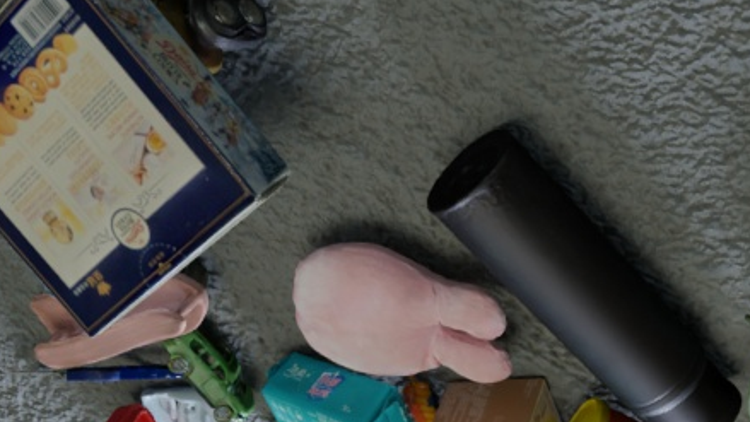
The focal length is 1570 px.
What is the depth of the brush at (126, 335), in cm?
114.7
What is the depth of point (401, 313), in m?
1.04
